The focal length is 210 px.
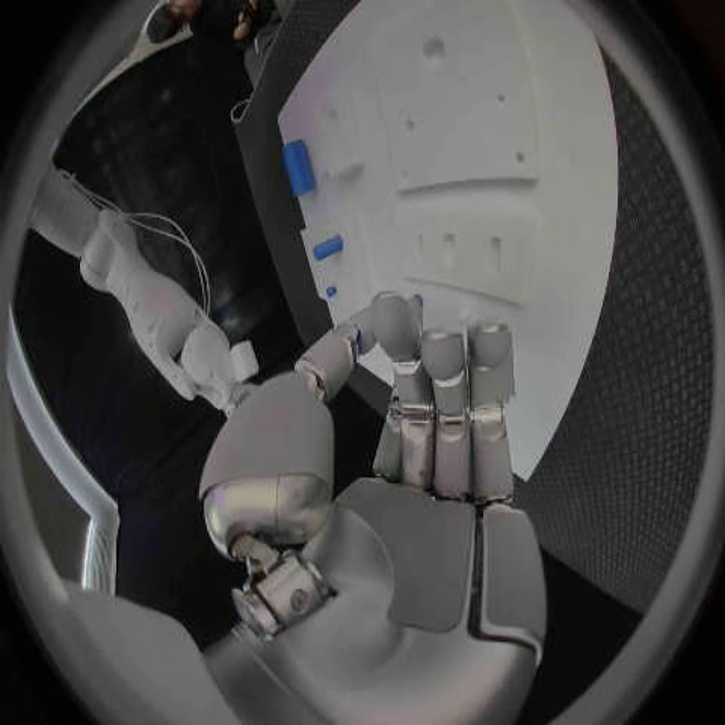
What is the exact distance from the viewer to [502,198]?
0.10 m

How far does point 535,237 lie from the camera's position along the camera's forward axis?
9.4 centimetres

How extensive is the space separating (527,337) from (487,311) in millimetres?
36

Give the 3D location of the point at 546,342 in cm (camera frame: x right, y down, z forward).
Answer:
(12.9, -1.2, 11.6)

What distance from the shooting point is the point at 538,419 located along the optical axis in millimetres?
143

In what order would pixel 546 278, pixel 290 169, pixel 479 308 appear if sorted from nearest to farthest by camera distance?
pixel 546 278 < pixel 479 308 < pixel 290 169

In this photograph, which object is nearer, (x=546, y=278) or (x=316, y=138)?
(x=546, y=278)

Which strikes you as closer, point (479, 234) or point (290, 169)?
point (479, 234)

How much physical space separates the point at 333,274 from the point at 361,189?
124 mm

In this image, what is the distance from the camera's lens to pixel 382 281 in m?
0.22

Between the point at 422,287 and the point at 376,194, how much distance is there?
0.277 ft

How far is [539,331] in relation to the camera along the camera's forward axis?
4.59 inches

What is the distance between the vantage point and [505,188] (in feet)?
0.31

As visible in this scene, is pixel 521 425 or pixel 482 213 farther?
pixel 521 425

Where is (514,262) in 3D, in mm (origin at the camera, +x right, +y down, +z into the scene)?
(95, -52, 107)

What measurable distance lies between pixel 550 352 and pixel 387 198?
169mm

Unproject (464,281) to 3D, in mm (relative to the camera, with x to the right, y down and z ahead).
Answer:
(76, -50, 145)

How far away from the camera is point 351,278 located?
0.868ft

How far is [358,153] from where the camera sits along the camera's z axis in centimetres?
16.0

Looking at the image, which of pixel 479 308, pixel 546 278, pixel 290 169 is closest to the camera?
pixel 546 278

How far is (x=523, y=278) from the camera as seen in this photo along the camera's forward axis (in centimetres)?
10.8

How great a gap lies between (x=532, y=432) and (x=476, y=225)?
15.4cm

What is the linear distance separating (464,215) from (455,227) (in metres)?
0.01
